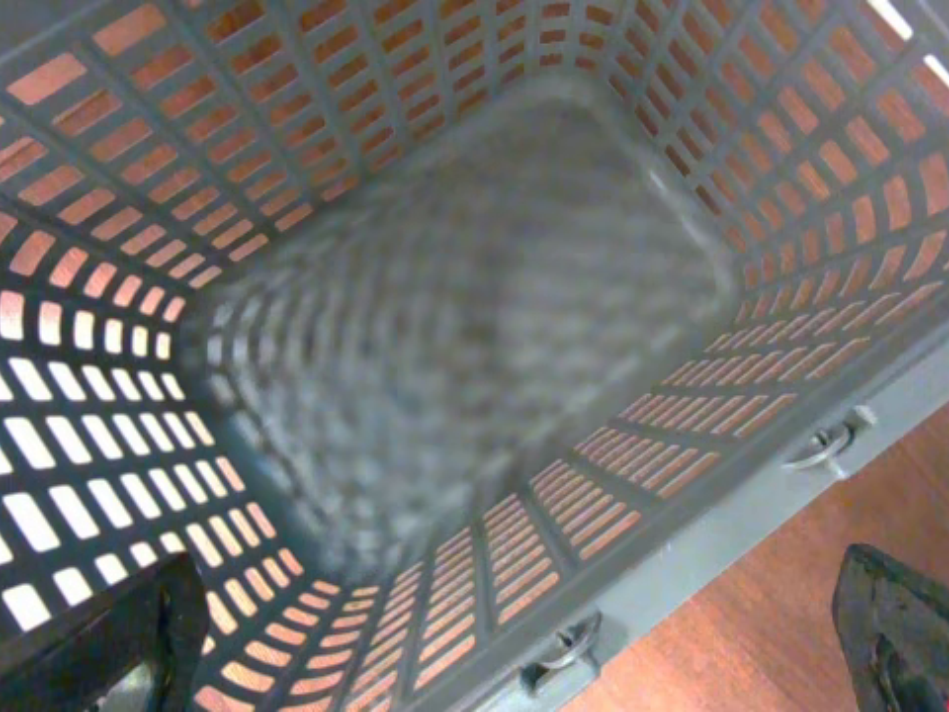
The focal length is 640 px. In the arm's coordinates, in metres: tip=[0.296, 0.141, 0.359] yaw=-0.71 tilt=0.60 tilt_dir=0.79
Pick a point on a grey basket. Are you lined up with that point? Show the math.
Grey basket: at (645, 238)
Where the gripper would land, going straight down: (498, 479)
Error right in the image ≈ 0.102 m
Error up in the image ≈ 0.172 m
Image right, in the arm's axes = (cos(yaw), sin(yaw)) = (cos(-0.71), sin(-0.71)) = (0.758, -0.652)
Image up, in the arm's axes = (-sin(yaw), cos(yaw)) = (0.652, 0.758)
Move = error right × image right + error up × image up = 0.102 × (0.758, -0.652) + 0.172 × (0.652, 0.758) = (0.189, 0.064) m
Target = tip + move = (0.296, 0.141) + (0.189, 0.064) = (0.485, 0.205) m
Distance to move = √(0.189² + 0.064²) = 0.200 m
Lined up (within 0.02 m)? 0.200 ≥ 0.02, so no
